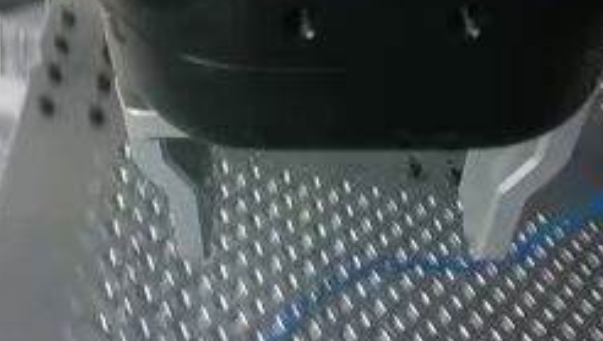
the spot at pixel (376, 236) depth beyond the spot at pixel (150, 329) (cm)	8.9
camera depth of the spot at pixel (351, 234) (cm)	45.6
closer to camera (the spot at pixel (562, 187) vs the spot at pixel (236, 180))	spot at pixel (236, 180)
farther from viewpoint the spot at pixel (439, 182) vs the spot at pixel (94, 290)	spot at pixel (439, 182)
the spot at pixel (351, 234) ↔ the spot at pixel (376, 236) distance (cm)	1.6
